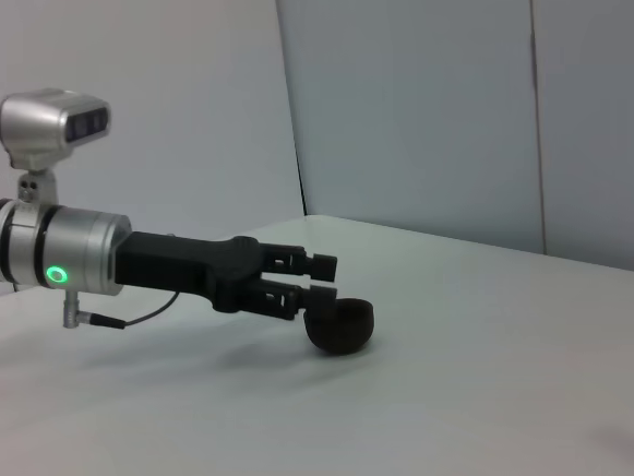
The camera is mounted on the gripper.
**Question:** With the gripper opened to 3 cm, will the teacup fit between the fingers? Write 1 for yes and 0 for no.
**Answer:** 0

